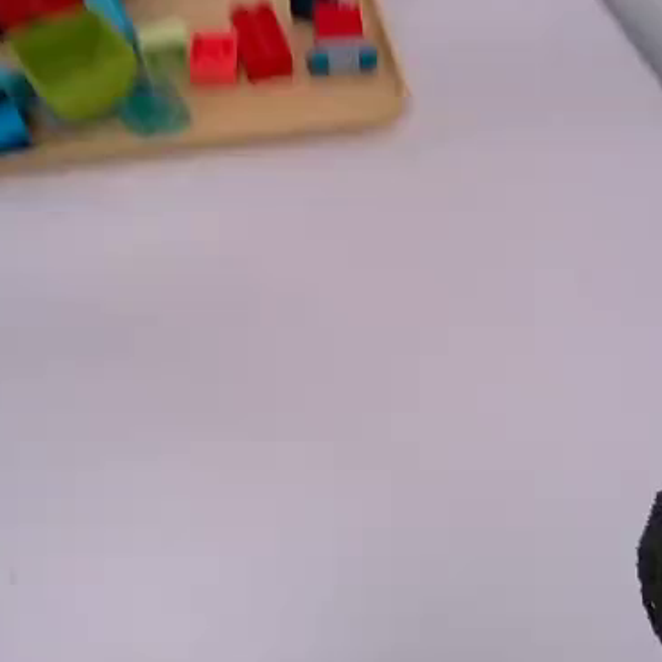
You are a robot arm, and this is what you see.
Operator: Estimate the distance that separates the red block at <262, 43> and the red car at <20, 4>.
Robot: around 17.9 centimeters
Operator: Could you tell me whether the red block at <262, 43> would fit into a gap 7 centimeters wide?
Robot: yes
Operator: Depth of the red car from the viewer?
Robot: around 50.0 centimeters
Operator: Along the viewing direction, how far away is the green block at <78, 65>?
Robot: around 46.9 centimeters
